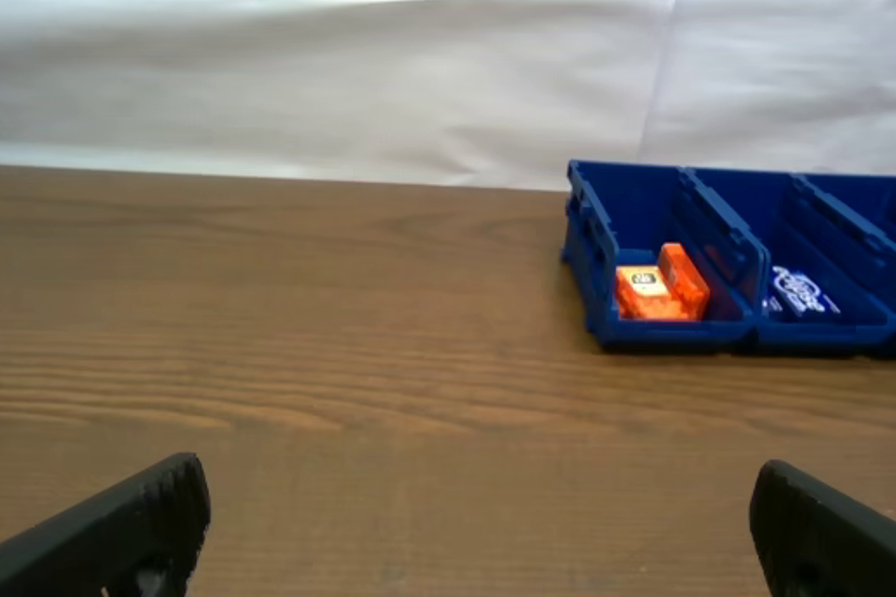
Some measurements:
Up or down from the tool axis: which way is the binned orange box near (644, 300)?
Shift down.
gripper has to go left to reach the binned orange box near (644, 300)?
No.
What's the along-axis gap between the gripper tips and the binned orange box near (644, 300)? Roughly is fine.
28 cm along the approach axis.
